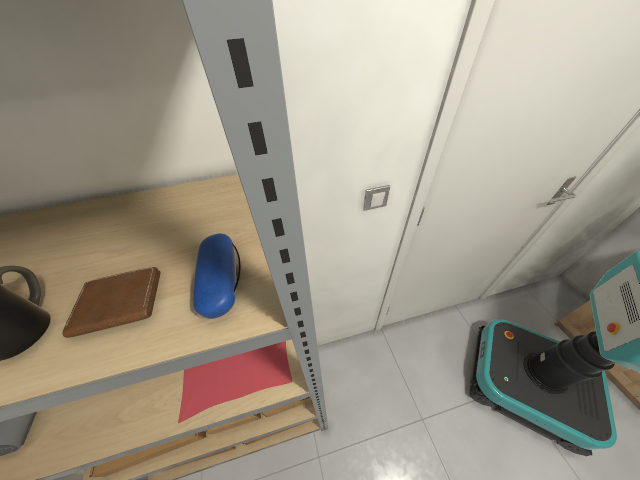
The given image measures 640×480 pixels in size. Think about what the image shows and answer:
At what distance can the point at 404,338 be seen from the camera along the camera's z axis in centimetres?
167.8

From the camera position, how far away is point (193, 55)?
1.494ft

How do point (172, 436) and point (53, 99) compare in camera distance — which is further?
point (172, 436)

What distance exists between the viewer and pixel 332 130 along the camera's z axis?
62.7cm

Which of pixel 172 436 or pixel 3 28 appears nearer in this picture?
pixel 3 28

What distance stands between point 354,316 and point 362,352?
1.069 ft

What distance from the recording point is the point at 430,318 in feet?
5.796

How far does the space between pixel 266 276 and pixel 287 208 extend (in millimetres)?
244

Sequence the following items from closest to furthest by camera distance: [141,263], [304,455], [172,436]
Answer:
[141,263]
[172,436]
[304,455]

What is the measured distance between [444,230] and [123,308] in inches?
44.24

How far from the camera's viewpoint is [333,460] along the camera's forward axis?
1.270 metres

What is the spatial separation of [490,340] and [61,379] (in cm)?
176.7

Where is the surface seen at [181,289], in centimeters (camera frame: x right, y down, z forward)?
(-22.8, 8.1, 40.1)

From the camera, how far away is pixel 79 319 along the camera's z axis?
0.353m

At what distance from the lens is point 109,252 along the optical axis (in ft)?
1.523

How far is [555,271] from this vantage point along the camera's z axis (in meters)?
1.880

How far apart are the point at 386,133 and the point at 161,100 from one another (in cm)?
53.4

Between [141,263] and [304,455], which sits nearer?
[141,263]

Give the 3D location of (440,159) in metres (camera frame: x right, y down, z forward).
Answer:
(0.391, -0.261, 0.792)

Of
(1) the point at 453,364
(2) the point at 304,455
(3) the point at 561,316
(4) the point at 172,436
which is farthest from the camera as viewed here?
(3) the point at 561,316

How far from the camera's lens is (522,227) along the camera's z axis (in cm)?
125.6

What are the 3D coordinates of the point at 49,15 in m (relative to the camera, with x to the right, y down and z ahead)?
(-0.419, -0.348, 0.379)

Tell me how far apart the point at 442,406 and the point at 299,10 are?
183.9cm
